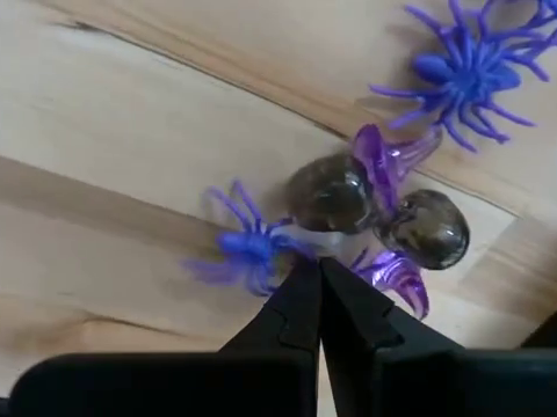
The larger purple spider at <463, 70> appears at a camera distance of 8.4 cm.
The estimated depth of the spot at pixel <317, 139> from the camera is 9.3 cm.
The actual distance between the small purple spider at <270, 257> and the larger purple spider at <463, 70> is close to 6.8 cm.
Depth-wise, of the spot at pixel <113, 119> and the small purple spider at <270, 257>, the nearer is the spot at pixel <113, 119>.
